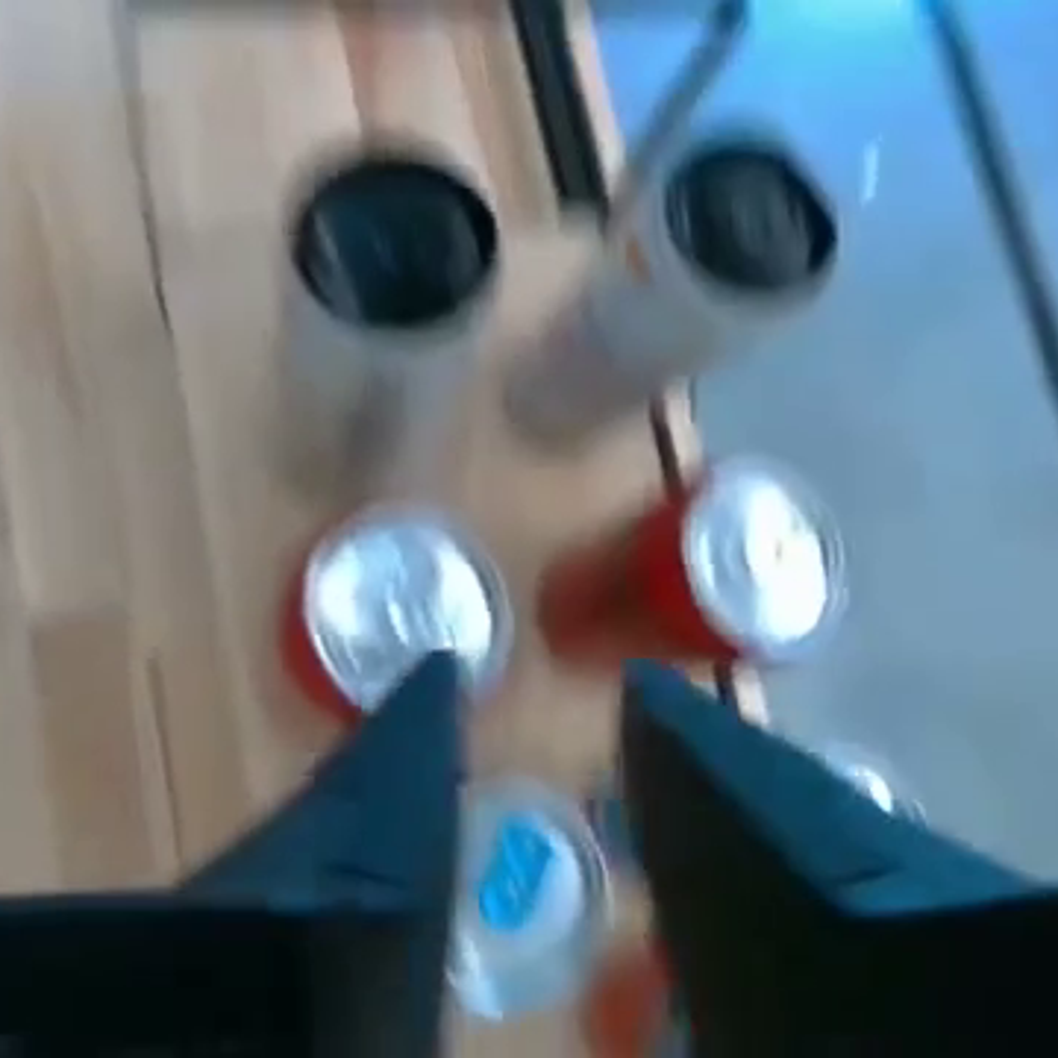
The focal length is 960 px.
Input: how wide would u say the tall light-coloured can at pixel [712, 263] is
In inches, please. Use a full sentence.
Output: The real width of the tall light-coloured can at pixel [712, 263] is roughly 1.9 in.
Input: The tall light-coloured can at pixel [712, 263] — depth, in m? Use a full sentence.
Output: The camera is separated from the tall light-coloured can at pixel [712, 263] by 0.263 m.
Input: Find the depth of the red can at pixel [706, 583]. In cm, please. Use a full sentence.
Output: In camera coordinates, the red can at pixel [706, 583] has a depth of 27.8 cm.
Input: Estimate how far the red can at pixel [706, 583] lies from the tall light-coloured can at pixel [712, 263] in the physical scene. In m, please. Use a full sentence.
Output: The estimated distance from the red can at pixel [706, 583] to the tall light-coloured can at pixel [712, 263] is 0.090 m.
